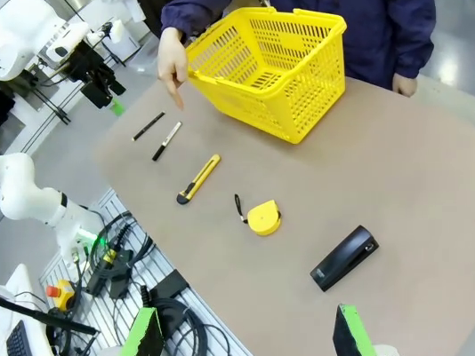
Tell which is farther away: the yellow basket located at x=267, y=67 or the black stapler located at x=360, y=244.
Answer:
The yellow basket.
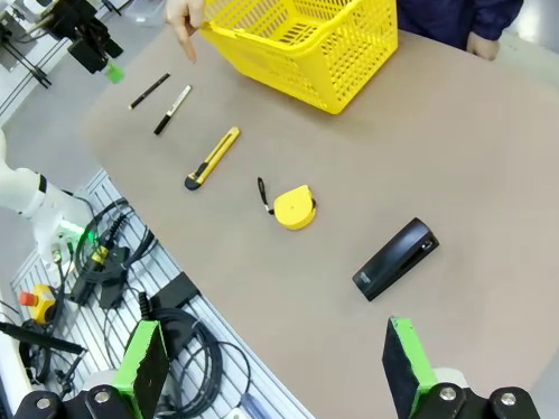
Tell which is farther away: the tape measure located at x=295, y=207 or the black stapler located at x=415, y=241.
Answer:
The tape measure.
